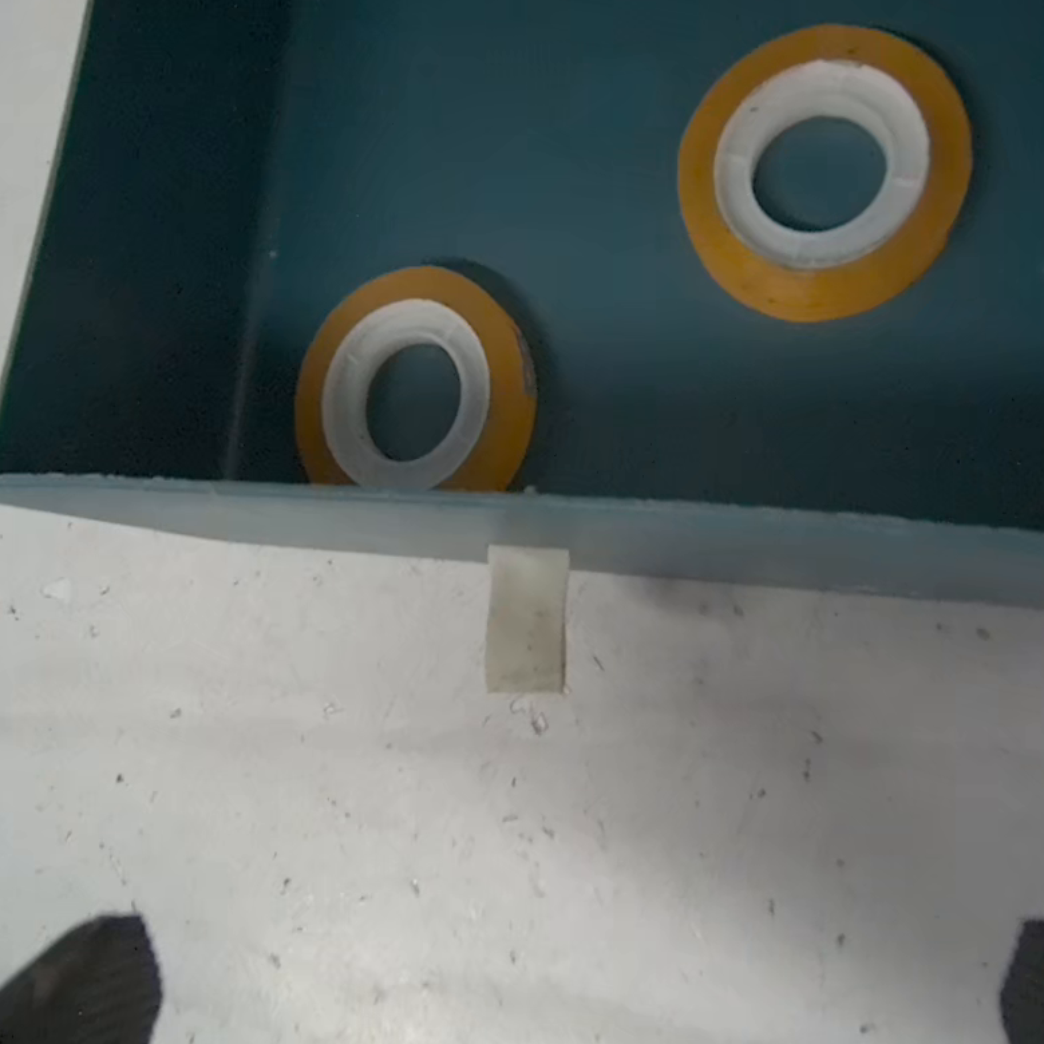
Would you mind estimating how wide the orange-yellow tape roll at column 831, row 71 is? (Unit: centimetres) Round it. Answer: 5 centimeters
